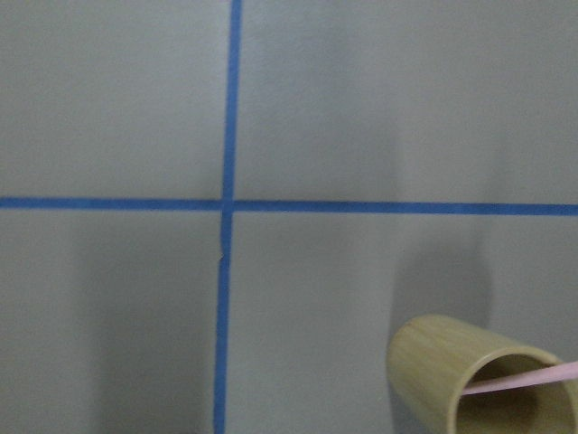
measured depth of the spot at 330,293 - 14.0 inches
camera depth of the spot at 273,141 - 14.4 inches
depth at the spot at 179,372 - 13.5 inches
distance from camera to the spot at 283,385 - 13.7 inches
the spot at 116,77 distance from lens - 14.3 inches
